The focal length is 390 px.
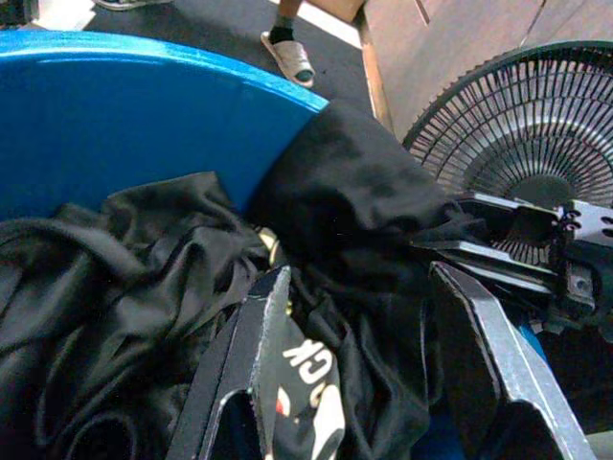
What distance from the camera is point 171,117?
220 mm

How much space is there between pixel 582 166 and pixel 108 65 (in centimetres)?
47.1

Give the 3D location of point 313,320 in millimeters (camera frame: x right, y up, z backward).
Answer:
(3, -52, -225)

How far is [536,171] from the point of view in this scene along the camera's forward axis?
43.9 cm

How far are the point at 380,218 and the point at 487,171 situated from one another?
0.27m

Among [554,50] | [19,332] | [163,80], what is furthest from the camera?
[554,50]

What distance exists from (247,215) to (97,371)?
0.497 feet

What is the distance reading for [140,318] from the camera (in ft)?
0.57

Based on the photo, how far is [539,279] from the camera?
0.19 meters

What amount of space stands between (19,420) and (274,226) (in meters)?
0.17

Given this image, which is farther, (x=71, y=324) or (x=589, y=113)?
(x=589, y=113)

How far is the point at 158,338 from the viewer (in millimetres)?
175

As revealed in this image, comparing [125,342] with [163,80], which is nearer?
[125,342]

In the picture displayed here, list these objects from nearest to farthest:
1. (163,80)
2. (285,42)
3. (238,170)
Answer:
(163,80)
(238,170)
(285,42)

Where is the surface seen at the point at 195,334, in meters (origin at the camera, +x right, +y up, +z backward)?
(-0.056, -0.052, -0.194)

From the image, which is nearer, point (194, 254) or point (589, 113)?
point (194, 254)

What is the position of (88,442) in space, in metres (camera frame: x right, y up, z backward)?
(-0.088, -0.084, -0.155)

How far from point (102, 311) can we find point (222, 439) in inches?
5.30

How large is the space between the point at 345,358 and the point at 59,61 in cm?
19.6

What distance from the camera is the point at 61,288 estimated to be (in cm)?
16.5

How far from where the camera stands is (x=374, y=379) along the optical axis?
0.22 m

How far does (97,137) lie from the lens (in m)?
0.20

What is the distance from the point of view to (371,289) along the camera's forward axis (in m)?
0.24
